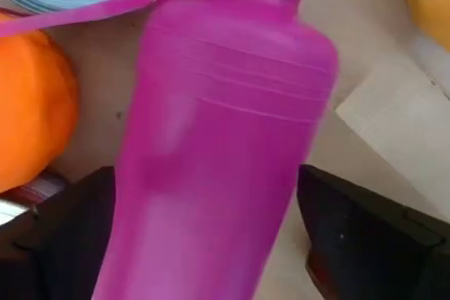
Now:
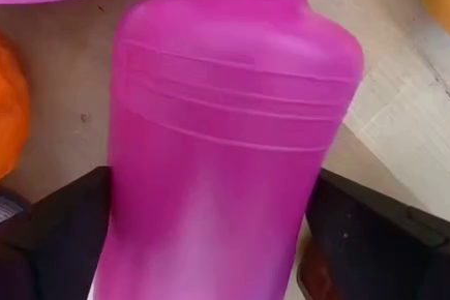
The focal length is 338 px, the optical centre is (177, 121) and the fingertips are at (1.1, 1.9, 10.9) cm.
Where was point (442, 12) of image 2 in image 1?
[423, 24]
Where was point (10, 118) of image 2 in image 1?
[65, 108]
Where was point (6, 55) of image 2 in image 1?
[64, 64]
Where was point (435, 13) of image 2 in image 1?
[420, 25]
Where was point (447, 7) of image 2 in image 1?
[425, 19]
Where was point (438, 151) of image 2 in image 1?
[441, 151]
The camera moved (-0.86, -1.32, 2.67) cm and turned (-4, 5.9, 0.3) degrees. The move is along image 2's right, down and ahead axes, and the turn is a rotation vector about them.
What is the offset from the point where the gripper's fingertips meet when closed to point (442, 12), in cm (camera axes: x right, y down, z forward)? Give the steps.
Match in image 1: (423, 24)
Lens distortion: small
Without the rotation = (423, 24) rotated by (4, -5.9, -0.3) degrees = (377, 4)
Disparity in x = 377 - 442 = -65 px
Pixels from centre = 377 - 177 = 200 px
Depth = (focal length * move right - pixels from centre * move ahead) / disparity = (338 * (-0.86) - 200 * 2.67) / (-65) = (-290.68 - 534) / (-65) = -824.68 / (-65) = 12.7 cm
Right of the camera = (x - centre x) * depth / focal length = (442 - 177) * 12.7 / 338 = 10.0 cm
Down from the camera = (y - centre y) * depth / focal length = (12 - 121) * 12.7 / 338 = -4.1 cm
Offset = (right, down, depth) - fingertips = (10.0, -4.1, 12.7) - (1.1, 1.9, 10.9) = (8.9, -6.0, 1.8) cm
Is that point where the fingertips would close? no
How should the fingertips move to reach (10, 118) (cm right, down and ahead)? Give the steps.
Match in image 1: (65, 108)
Lens distortion: small
Without the rotation = (65, 108) rotated by (4, -5.9, -0.3) degrees = (24, 84)
Disparity in y = 84 - 118 = -34 px
Pixels from centre = 84 - 121 = -37 px
Depth = (focal length * move down - pixels from centre * move ahead) / disparity = (338 * (-1.32) - (-37) * 2.67) / (-34) = (-446.16 - (-98.79)) / (-34) = -347.37 / (-34) = 10.2 cm
Right of the camera = (x - centre x) * depth / focal length = (10 - 177) * 10.2 / 338 = -5.0 cm
Down from the camera = (y - centre y) * depth / focal length = (118 - 121) * 10.2 / 338 = -0.1 cm
Offset = (right, down, depth) - fingertips = (-5.0, -0.1, 10.2) - (1.1, 1.9, 10.9) = (-6.1, -2.0, -0.7) cm
Is that point where the fingertips would close? no
